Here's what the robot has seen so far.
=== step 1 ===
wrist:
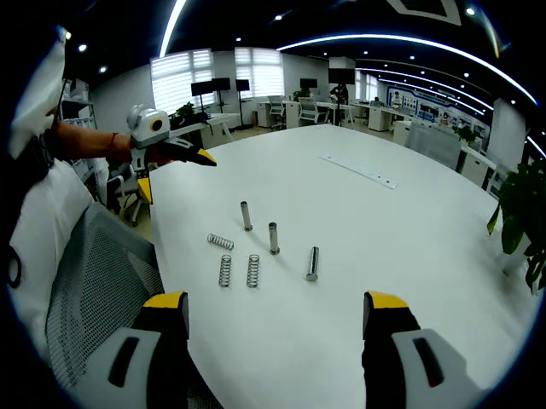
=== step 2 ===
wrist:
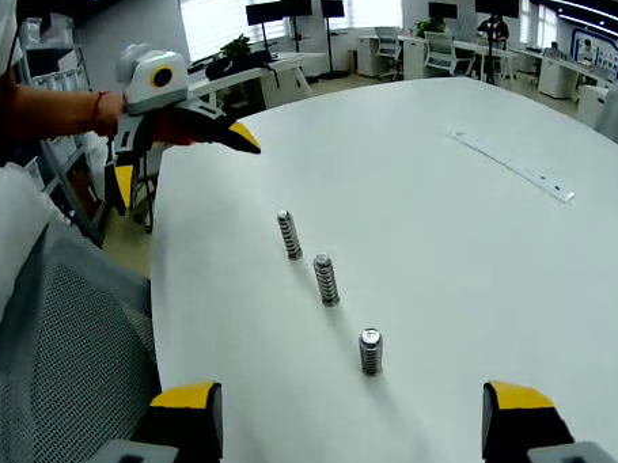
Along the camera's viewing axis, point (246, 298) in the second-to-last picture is 0.227 m out.
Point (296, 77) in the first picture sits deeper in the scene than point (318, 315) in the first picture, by 4.443 m.
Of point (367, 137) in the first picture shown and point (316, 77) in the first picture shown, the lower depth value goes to point (367, 137) in the first picture shown.
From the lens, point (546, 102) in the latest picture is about 3.052 m away.
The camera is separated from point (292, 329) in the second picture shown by 0.253 m.
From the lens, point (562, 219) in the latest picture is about 0.286 m away.
